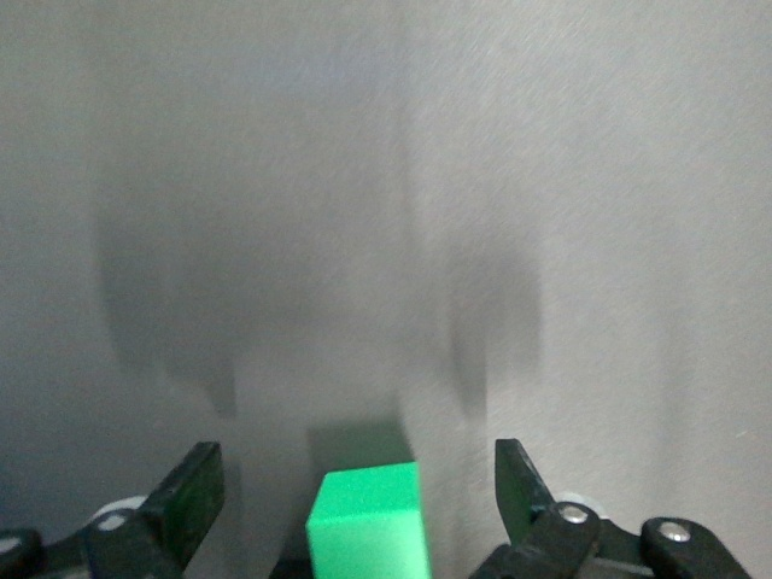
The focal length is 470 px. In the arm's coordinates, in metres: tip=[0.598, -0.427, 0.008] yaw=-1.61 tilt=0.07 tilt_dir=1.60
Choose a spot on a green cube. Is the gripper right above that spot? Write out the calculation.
Green cube: pixel (368, 521)
Going straight down, the gripper lands at: (360, 471)
Gap right in the image ≈ 0.006 m
Gap up in the image ≈ -0.003 m
Image right, in the arm's axes = (cos(yaw), sin(yaw)) = (cos(-1.61), sin(-1.61)) = (-0.039, -0.999)
Image up, in the arm's axes = (-sin(yaw), cos(yaw)) = (0.999, -0.039)
Move = gap right × image right + gap up × image up = 0.006 × (-0.039, -0.999) + (-0.003) × (0.999, -0.039) = (-0.003, -0.006) m
Goal = tip + move = (0.598, -0.427) + (-0.003, -0.006) = (0.595, -0.433) m
Distance to move = √((-0.003)² + (-0.006)²) = 0.007 m
Lined up (within 0.02 m)? 0.007 < 0.02, so yes
